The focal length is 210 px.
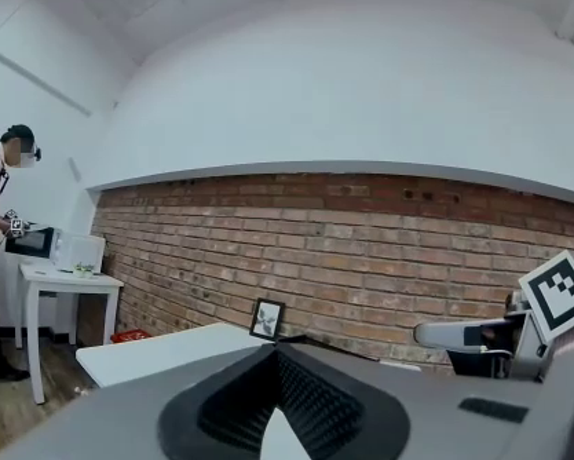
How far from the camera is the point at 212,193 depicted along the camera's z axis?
1031 millimetres

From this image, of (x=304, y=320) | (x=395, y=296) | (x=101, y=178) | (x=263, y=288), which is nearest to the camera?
(x=395, y=296)

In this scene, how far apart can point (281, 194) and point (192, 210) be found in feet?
1.68

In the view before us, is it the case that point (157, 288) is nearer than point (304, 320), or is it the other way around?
point (304, 320)

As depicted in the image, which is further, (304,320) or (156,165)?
(156,165)

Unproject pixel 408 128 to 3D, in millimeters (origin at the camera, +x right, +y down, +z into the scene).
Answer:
(439, -364, 658)

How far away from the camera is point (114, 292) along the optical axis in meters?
1.04

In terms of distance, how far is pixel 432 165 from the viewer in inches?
24.18

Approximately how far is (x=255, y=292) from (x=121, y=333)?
31.01 inches

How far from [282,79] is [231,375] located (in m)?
1.15

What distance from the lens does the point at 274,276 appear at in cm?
82.5

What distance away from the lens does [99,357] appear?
312 millimetres

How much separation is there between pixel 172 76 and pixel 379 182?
170.5cm

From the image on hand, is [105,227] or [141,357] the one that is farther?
[105,227]

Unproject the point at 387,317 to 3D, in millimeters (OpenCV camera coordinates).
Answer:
(356, 304, 664)

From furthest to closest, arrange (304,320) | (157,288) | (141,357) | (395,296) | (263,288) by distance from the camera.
1. (157,288)
2. (263,288)
3. (304,320)
4. (395,296)
5. (141,357)

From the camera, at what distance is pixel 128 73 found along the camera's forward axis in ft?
5.32

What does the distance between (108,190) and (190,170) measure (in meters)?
1.22

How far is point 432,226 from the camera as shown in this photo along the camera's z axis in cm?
69.0

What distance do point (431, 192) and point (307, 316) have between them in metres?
0.67

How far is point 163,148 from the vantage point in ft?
3.48

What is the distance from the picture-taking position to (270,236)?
87.5cm

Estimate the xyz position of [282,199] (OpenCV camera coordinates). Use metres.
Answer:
(-0.017, -0.136, 0.898)
